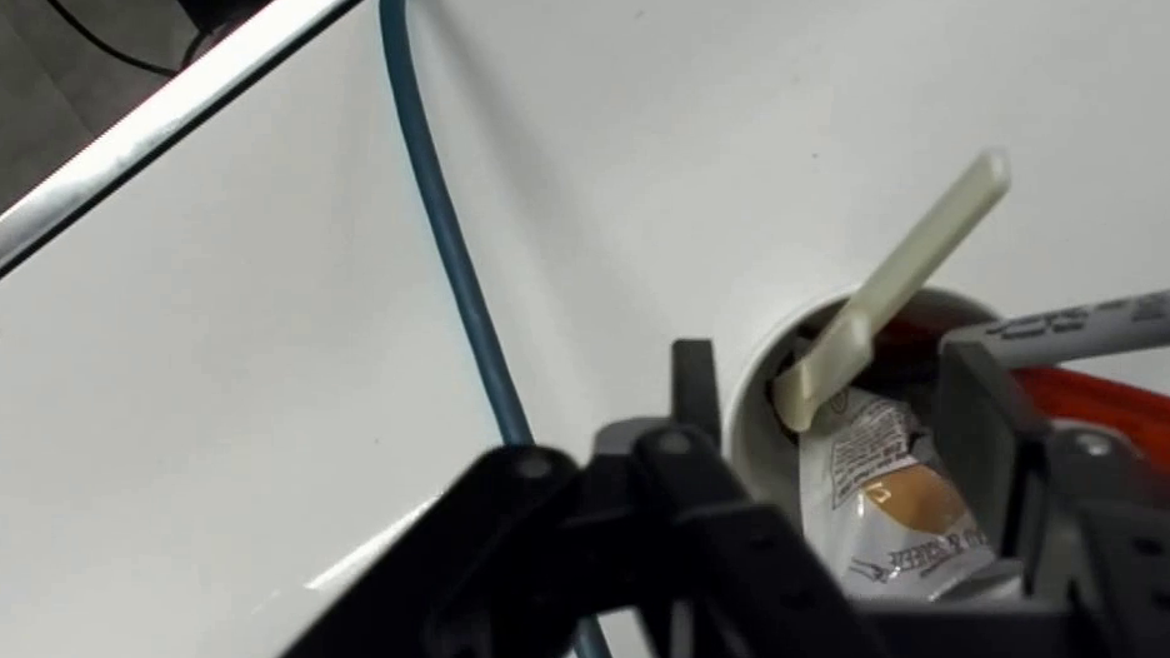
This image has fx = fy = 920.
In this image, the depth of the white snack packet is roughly 227 mm.
